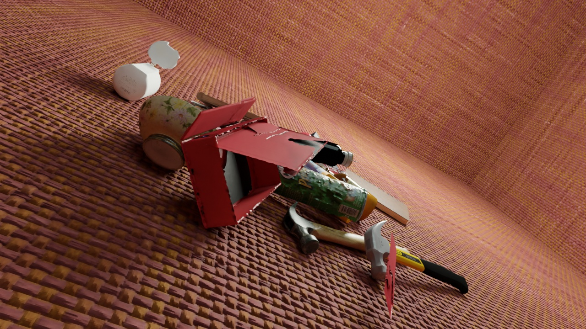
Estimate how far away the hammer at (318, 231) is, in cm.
81.9
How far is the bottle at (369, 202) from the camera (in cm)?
99.6
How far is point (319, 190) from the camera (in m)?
0.80
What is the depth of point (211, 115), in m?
1.16
